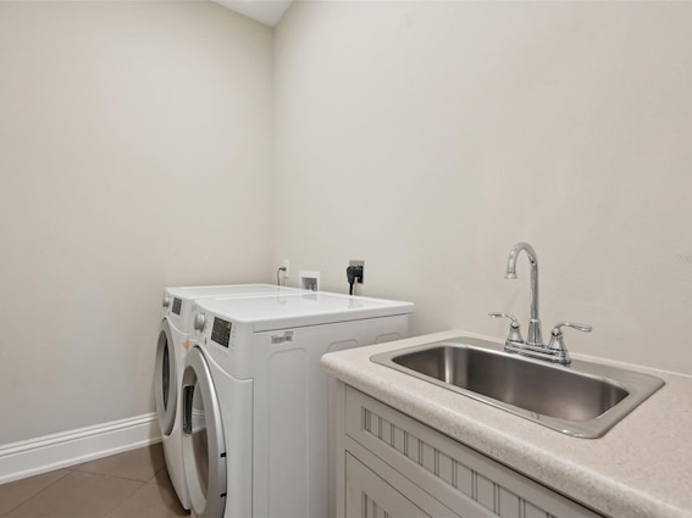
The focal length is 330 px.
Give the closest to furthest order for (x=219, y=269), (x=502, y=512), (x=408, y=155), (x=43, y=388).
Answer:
(x=502, y=512)
(x=408, y=155)
(x=43, y=388)
(x=219, y=269)

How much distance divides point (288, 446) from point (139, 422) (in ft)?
5.07

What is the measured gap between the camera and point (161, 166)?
2129mm

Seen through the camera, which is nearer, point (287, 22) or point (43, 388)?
point (43, 388)

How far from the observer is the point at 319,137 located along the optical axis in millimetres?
2066

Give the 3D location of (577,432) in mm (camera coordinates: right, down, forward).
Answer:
(350, 263, 522)

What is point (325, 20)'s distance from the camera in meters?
2.02

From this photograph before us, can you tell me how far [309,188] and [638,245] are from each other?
168 cm

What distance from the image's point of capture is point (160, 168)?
6.96 ft

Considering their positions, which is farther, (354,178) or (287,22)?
(287,22)

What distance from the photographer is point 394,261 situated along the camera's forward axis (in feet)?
4.98

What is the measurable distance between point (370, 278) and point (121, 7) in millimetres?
2274

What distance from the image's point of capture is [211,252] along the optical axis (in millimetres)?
2319

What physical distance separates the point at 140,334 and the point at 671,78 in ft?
8.41

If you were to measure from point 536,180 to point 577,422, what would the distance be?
0.73m

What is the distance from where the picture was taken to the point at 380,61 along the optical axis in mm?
1612

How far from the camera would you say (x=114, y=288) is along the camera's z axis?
6.40 feet

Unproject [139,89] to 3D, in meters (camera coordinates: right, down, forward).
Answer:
(-1.33, -1.09, 2.05)

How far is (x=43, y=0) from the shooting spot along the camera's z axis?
1.74 meters

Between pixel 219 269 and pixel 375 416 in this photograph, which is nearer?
pixel 375 416

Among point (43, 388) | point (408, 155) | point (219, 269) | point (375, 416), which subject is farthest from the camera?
point (219, 269)

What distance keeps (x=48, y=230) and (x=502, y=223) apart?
2276 mm

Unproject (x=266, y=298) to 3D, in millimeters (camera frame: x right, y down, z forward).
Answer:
(-388, 188, 1576)
